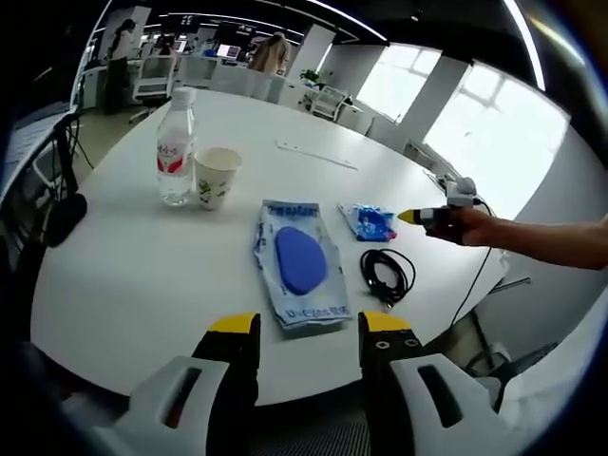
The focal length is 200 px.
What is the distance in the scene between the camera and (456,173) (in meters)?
2.073

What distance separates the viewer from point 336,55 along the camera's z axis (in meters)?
4.481

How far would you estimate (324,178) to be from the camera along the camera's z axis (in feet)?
1.692

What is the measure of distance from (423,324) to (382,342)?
313 mm

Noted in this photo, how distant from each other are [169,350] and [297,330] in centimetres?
15.2

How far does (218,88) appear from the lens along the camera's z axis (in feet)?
2.783

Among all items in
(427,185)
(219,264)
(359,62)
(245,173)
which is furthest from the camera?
(359,62)

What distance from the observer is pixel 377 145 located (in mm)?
1190

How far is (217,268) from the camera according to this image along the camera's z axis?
0.232m

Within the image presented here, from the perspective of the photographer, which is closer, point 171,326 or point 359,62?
point 171,326

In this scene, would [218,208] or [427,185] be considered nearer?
[218,208]

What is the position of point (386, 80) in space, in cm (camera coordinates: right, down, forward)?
(161.1, -310.7, 321.4)

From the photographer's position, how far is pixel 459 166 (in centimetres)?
207.7

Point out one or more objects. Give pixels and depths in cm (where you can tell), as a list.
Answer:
- thin pale strip (317,154): 62.2 cm
- paper cup (217,177): 24.6 cm
- coiled black cable (385,275)
- small blue packet (369,220): 43.0 cm
- round white table (142,275): 17.3 cm
- water bottle (177,147)

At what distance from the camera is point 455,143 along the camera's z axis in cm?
208.6

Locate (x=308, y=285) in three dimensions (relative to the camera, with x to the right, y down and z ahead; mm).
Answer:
(-3, 78, 259)

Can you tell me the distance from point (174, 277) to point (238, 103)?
85.3cm

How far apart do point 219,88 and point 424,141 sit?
113.81 inches
